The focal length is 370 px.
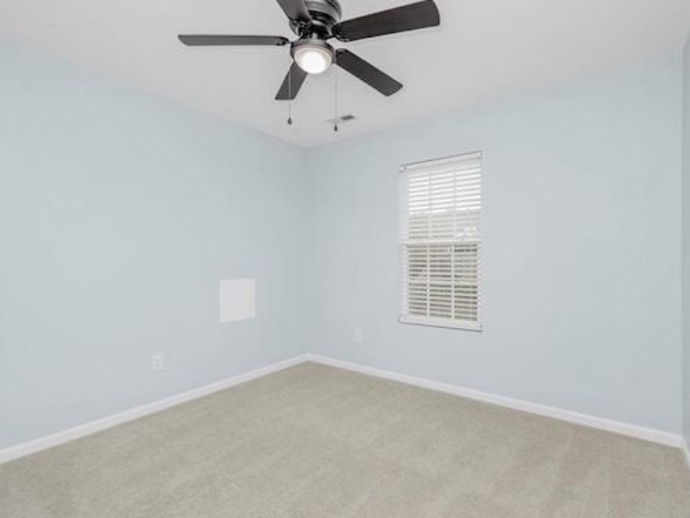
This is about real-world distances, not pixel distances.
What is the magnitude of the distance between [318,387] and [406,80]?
282 cm

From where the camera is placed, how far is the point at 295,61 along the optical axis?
193 centimetres

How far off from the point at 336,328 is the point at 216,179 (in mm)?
2058

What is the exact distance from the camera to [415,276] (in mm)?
3712

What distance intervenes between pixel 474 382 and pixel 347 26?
289 cm

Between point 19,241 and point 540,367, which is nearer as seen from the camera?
point 19,241

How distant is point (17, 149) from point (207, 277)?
1.60 metres

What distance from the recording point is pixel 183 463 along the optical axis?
226 centimetres

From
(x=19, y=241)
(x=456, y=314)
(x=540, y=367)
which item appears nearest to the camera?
(x=19, y=241)

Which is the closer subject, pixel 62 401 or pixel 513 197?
pixel 62 401

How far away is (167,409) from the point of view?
3078mm

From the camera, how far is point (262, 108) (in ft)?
11.0

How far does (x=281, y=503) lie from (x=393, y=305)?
2.26m

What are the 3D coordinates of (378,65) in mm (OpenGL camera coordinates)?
(241, 1363, -2631)

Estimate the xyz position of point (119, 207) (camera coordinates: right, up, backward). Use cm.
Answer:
(-174, 39, -290)

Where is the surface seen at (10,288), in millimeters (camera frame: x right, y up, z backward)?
(-2108, -192, -2367)

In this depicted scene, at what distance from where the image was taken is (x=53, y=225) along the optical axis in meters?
2.56

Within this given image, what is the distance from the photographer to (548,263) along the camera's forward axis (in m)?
2.85

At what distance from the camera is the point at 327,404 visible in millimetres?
3150

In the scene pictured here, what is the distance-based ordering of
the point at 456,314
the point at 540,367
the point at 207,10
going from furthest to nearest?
the point at 456,314, the point at 540,367, the point at 207,10

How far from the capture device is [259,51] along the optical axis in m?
2.44

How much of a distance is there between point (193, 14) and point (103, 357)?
241 centimetres
